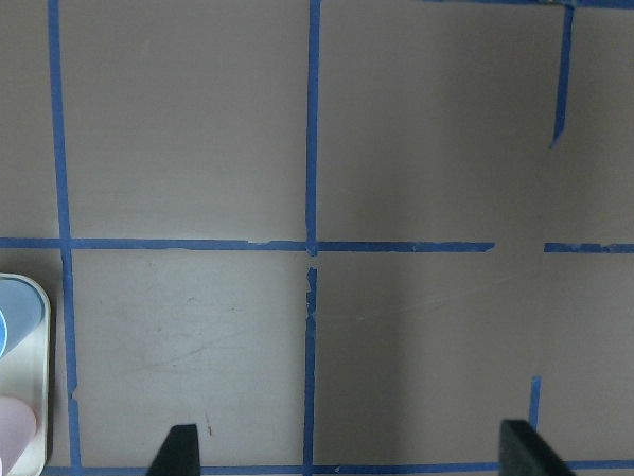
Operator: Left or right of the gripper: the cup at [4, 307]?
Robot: left
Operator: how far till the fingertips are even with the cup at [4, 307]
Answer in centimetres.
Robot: 24.4
